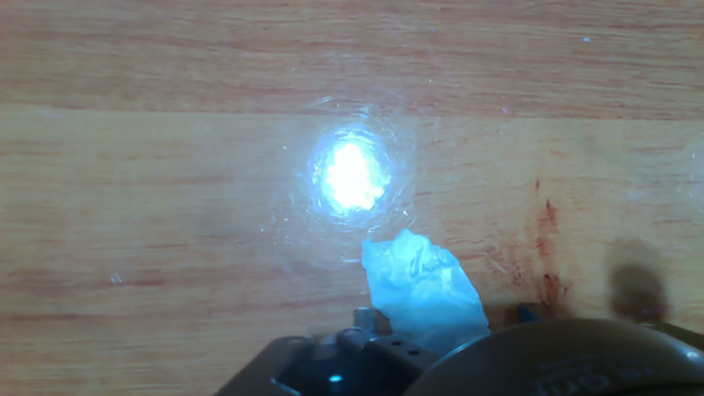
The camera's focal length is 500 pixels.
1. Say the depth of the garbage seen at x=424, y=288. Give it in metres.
0.220 m.
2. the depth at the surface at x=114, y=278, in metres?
0.237 m.
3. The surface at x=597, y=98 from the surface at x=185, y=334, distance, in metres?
0.227 m.
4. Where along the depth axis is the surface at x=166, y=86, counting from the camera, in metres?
0.245 m.
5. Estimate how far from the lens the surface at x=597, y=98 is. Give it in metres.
0.241 m.
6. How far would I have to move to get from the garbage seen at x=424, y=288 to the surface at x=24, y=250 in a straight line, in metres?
0.190 m.
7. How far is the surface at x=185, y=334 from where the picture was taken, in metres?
0.235 m.
